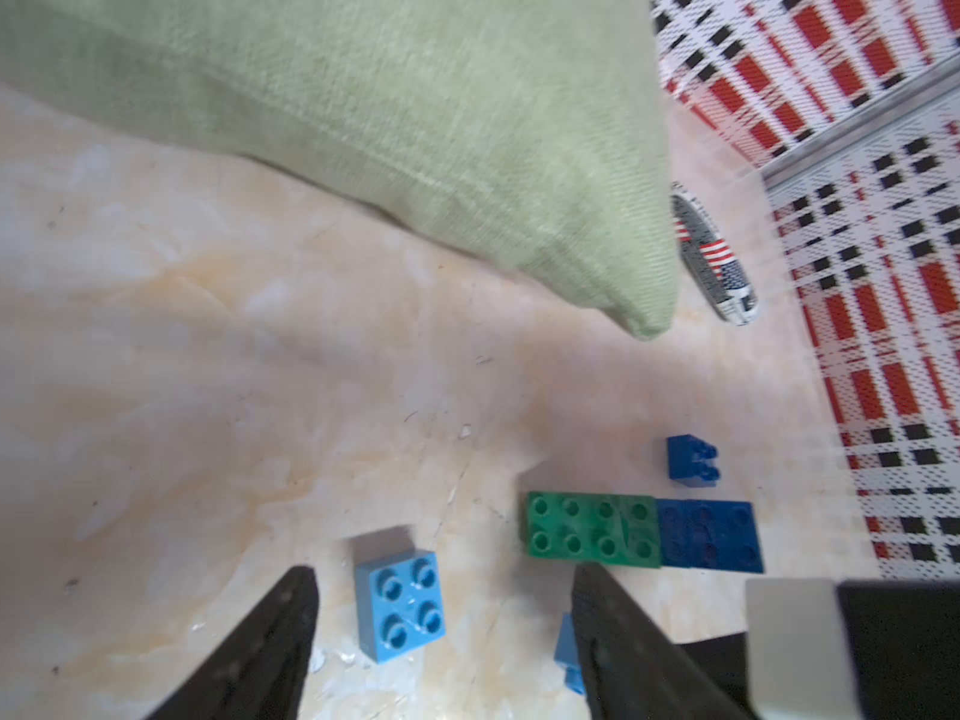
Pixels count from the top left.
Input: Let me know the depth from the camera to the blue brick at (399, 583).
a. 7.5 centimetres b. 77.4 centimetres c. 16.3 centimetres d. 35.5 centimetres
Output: c. 16.3 centimetres
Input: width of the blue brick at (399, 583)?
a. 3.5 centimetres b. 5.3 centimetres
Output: a. 3.5 centimetres
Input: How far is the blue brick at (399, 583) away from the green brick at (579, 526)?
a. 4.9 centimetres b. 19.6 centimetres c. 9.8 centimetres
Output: c. 9.8 centimetres
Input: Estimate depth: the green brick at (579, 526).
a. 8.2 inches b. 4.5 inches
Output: a. 8.2 inches
